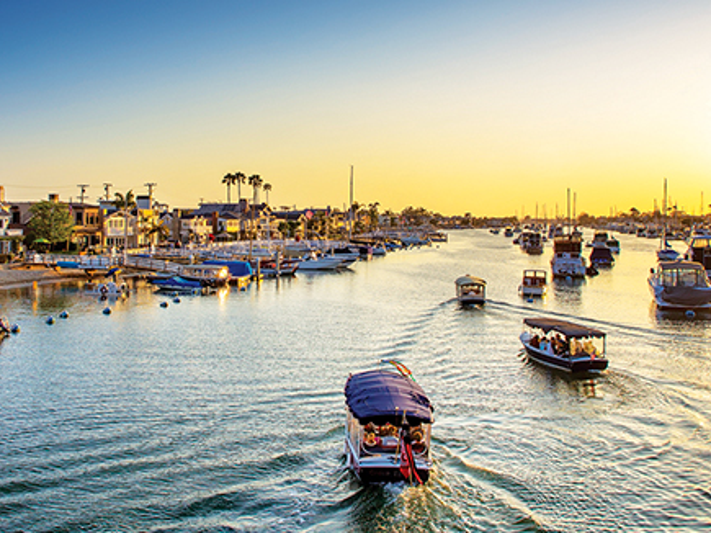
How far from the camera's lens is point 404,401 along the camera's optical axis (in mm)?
20305

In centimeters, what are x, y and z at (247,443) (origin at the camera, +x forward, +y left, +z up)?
(2280, 388, -635)

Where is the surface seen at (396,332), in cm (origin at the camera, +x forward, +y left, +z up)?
(4751, -288, -483)

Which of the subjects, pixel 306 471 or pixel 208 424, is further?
pixel 208 424

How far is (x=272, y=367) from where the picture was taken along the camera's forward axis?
35.1 m

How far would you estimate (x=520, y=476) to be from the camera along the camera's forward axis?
21335 mm

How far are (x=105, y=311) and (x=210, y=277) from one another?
23.7 meters

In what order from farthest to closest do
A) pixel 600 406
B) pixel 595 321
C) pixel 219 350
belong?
pixel 595 321 → pixel 219 350 → pixel 600 406

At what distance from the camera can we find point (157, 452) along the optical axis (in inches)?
852

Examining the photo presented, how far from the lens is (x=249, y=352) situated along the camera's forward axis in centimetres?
3928

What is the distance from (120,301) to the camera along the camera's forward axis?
205ft

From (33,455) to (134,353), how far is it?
56.8 feet

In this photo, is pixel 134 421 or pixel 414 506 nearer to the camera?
pixel 414 506

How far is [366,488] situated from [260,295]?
54.7 meters

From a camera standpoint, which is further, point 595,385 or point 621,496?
point 595,385

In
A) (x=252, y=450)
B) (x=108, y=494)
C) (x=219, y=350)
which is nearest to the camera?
(x=108, y=494)

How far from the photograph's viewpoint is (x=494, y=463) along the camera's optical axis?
73.1 ft

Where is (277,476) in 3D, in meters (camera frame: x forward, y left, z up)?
(20.19, 2.50, -6.63)

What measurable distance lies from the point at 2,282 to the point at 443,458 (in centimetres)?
6188

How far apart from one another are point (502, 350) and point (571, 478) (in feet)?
64.7

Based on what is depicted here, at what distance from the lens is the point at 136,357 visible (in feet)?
121

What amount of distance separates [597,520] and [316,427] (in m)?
10.3

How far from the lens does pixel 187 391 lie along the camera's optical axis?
29.6 m
